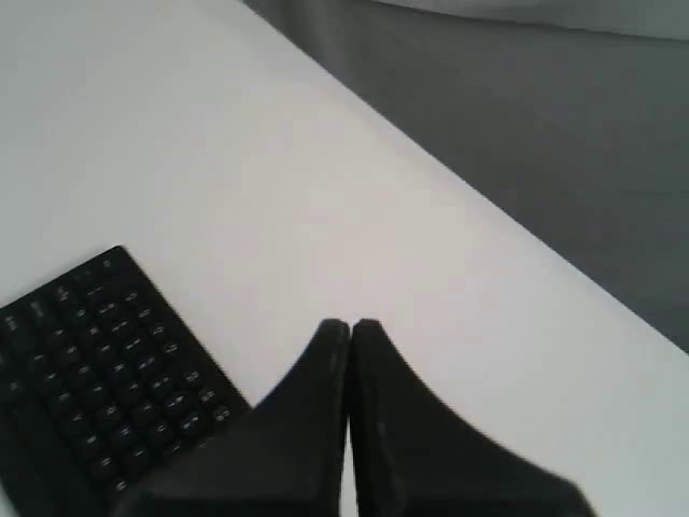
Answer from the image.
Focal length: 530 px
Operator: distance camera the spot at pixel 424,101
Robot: approx. 83.7 cm
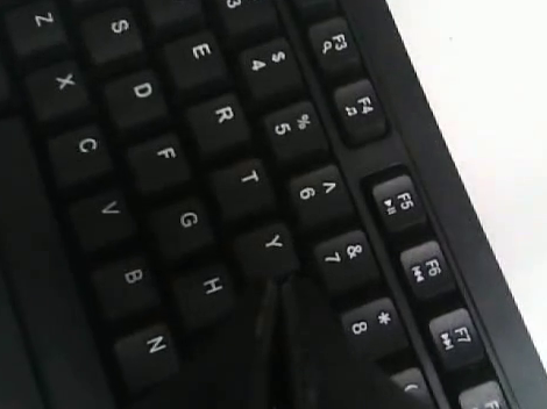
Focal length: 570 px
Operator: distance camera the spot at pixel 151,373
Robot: approx. 15.1 cm
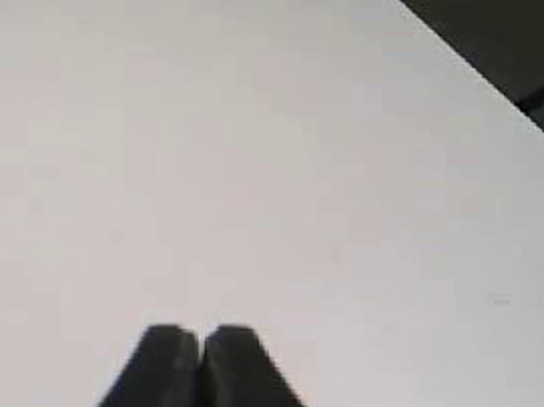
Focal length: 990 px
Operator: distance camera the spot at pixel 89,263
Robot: approx. 38.9 cm
